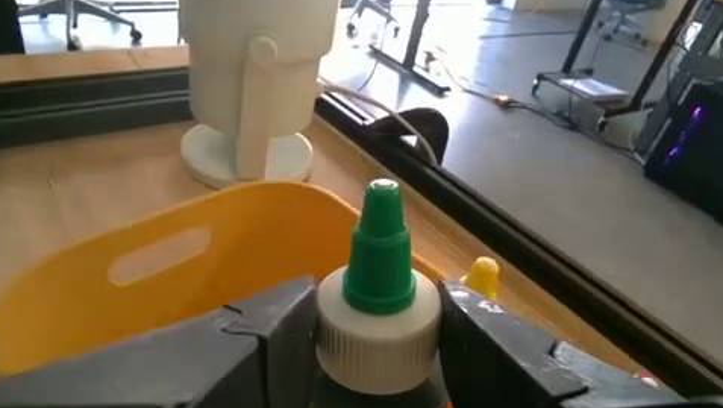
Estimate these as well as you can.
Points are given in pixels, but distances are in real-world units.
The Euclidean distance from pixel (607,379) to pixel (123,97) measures forty-three centimetres.
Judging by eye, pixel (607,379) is six centimetres from the camera.
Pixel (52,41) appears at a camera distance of two hundred fifty-three centimetres.
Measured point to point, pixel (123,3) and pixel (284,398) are three hundred fifty-five centimetres apart.
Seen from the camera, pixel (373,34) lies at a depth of three hundred fifty-eight centimetres.
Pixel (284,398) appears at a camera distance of seven centimetres.
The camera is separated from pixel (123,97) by forty-one centimetres.
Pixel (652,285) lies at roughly one hundred eighty centimetres from the camera.
